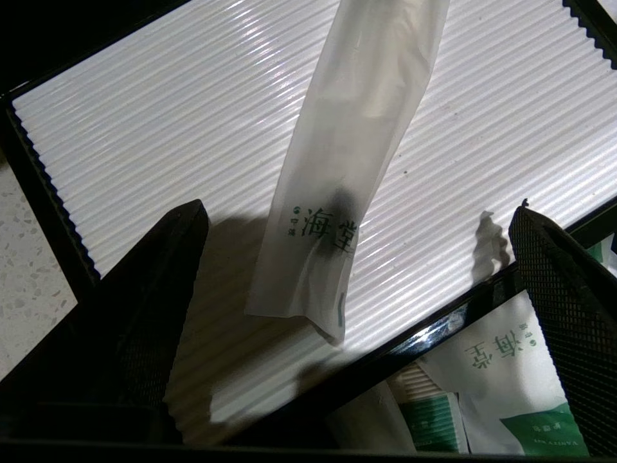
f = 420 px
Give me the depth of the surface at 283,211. The scene depth at the surface at 283,211 is 14.1 centimetres.
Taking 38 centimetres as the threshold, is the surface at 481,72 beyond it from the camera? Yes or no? no
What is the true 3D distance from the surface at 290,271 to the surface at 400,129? The segment joining the surface at 290,271 and the surface at 400,129 has a length of 6.9 centimetres.
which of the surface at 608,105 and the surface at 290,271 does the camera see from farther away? Depth comparison of the surface at 608,105 and the surface at 290,271: the farther is the surface at 608,105.
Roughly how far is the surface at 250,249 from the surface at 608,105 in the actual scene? The surface at 608,105 lies at a distance from the surface at 250,249 of about 14.5 centimetres.
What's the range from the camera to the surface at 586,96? The estimated depth of the surface at 586,96 from the camera is 15.5 centimetres.
